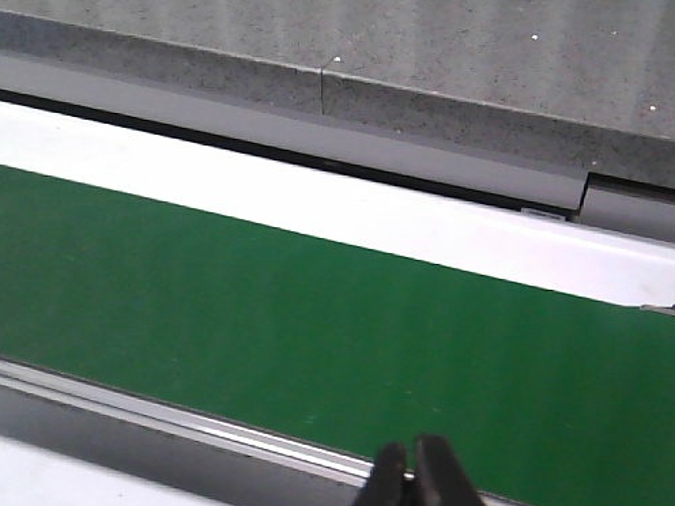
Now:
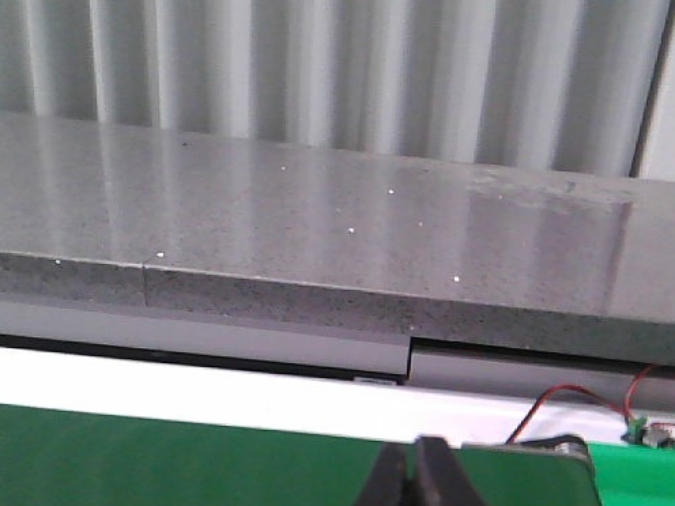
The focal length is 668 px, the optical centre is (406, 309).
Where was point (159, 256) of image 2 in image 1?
[336, 61]
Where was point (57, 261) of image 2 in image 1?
[240, 60]
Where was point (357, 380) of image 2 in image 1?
[524, 211]
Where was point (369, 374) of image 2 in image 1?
[537, 206]
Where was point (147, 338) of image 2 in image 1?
[320, 146]
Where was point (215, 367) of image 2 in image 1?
[383, 182]
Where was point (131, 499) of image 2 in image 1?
[320, 320]
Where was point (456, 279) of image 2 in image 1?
[653, 109]
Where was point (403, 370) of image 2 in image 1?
[575, 206]
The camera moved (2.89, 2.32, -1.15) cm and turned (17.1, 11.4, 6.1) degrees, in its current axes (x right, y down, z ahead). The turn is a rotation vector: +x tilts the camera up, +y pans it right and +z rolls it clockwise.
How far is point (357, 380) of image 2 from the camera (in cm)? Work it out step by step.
Same point in image 1: (524, 211)
Lens distortion: small
Corrected for the turn = (524, 211) rotated by (-17.1, -11.4, -6.1) degrees = (389, 407)
Shift in x = 389 - 357 = 32 px
Pixels from centre = 389 - 406 = -17 px
Depth = (focal length * move right - pixels from centre * move ahead) / shift = (668 * 2.89 - (-17) * (-1.15)) / 32 = (1930.52 - 19.55) / 32 = 1910.97 / 32 = 59.7 cm
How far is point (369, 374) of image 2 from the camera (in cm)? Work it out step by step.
Same point in image 1: (537, 206)
Lens distortion: small
Corrected for the turn = (537, 206) rotated by (-17.1, -11.4, -6.1) degrees = (401, 401)
Shift in x = 401 - 369 = 32 px
Pixels from centre = 401 - 406 = -5 px
Depth = (focal length * move right - pixels from centre * move ahead) / shift = (668 * 2.89 - (-5) * (-1.15)) / 32 = (1930.52 - 5.75) / 32 = 1924.77 / 32 = 60.1 cm
